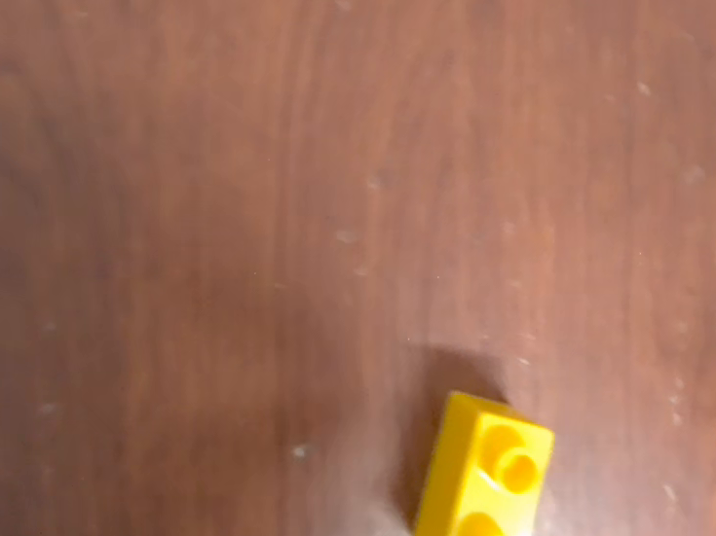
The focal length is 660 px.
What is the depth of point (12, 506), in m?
0.123
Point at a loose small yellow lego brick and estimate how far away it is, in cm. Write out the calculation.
Pixel: (484, 495)
Opposite edges: (424, 481), (536, 511)
Apparent size = √((536 - 424)² + (511 - 481)²) = 116 px
True size ≈ 2.3 cm
Distance = focal length · true size / apparent size = 660 · 2.3 / 116 = 13.1 cm
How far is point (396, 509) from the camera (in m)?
0.139
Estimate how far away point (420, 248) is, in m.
0.138
